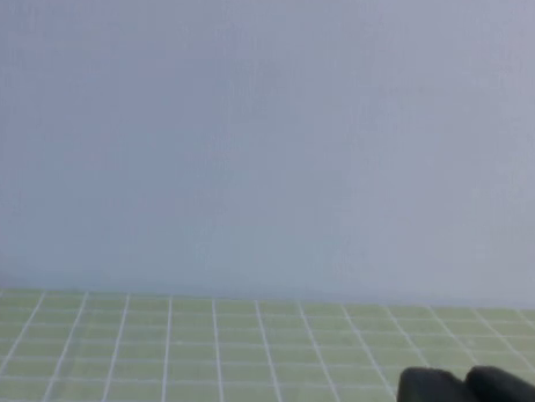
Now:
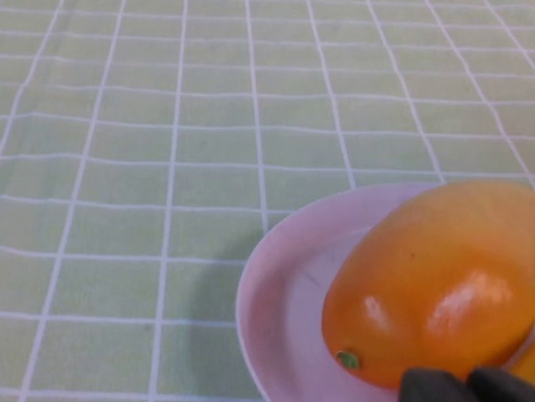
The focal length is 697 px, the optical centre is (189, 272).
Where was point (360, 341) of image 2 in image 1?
out of view
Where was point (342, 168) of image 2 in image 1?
out of view
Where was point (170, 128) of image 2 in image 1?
out of view
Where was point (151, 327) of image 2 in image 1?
out of view
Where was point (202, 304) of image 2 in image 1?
out of view
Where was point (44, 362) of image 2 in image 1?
out of view
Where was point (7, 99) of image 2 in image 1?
out of view
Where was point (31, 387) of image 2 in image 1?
out of view
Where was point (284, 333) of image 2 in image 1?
out of view
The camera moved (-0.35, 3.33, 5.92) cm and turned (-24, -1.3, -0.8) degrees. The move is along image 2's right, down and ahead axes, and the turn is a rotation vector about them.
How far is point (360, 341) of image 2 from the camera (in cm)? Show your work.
In image 1: out of view, so can't triangulate
Depth ~ 22.9 cm
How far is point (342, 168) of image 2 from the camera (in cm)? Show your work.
In image 1: out of view, so can't triangulate
Depth ~ 37.6 cm
